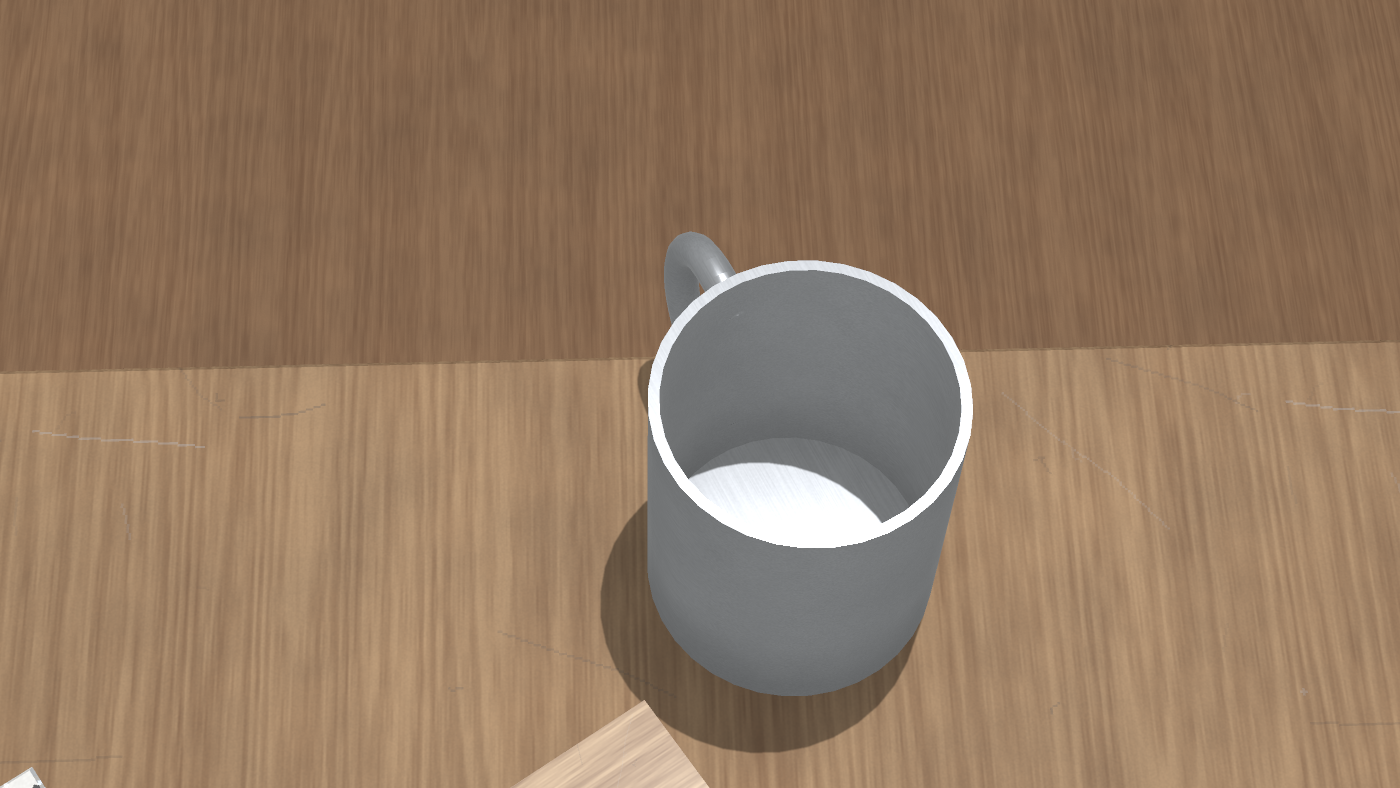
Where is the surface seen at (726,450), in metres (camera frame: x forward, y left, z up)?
(0.755, -0.008, -0.017)

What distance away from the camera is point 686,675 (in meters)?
0.73

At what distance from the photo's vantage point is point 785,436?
757mm

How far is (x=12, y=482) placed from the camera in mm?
751

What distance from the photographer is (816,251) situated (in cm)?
172.5

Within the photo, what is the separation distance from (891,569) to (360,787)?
16.6 centimetres

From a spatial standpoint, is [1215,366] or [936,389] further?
[1215,366]

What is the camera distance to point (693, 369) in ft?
2.27

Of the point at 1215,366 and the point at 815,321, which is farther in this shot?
the point at 1215,366

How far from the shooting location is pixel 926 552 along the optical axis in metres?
0.67

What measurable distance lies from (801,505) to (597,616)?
69 millimetres

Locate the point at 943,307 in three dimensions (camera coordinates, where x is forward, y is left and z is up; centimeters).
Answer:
(170.6, -16.5, 5.8)

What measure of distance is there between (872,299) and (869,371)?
0.126 feet

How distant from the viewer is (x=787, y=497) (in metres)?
0.75

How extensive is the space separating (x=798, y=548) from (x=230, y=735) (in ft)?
0.61

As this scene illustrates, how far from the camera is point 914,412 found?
0.71 metres

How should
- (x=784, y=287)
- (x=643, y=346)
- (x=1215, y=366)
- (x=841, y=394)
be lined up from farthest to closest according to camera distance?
1. (x=643, y=346)
2. (x=1215, y=366)
3. (x=841, y=394)
4. (x=784, y=287)
